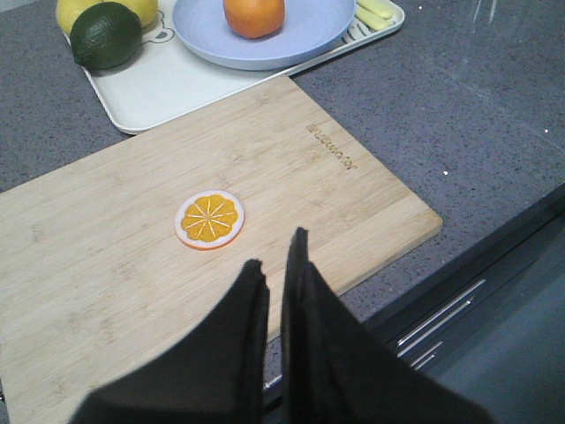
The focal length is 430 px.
The real-world width of the orange slice is close to 5.7 centimetres.
distance from the dark green lime at (107,30) to the wooden cutting board at (102,289) is roughly 30.1 centimetres
